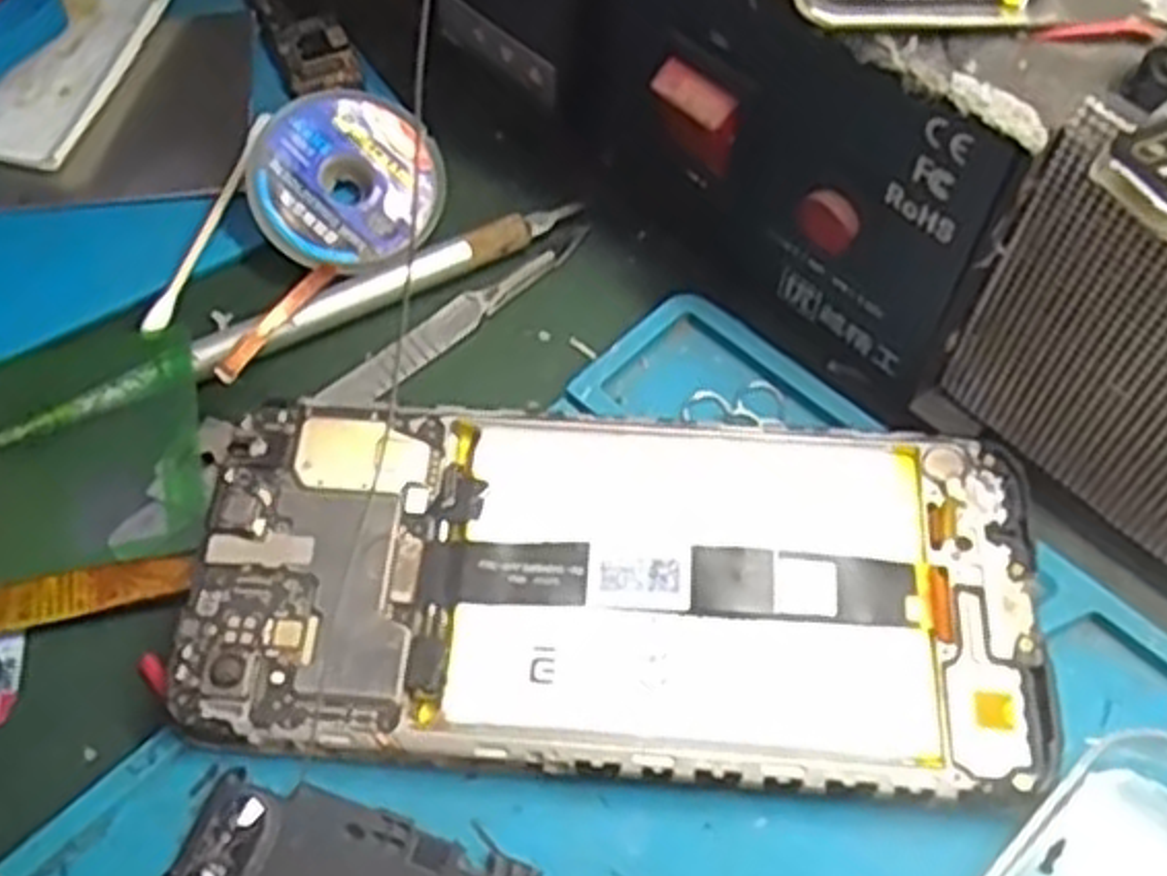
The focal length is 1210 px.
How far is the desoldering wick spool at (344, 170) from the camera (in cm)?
29.3
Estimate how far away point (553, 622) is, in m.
0.229
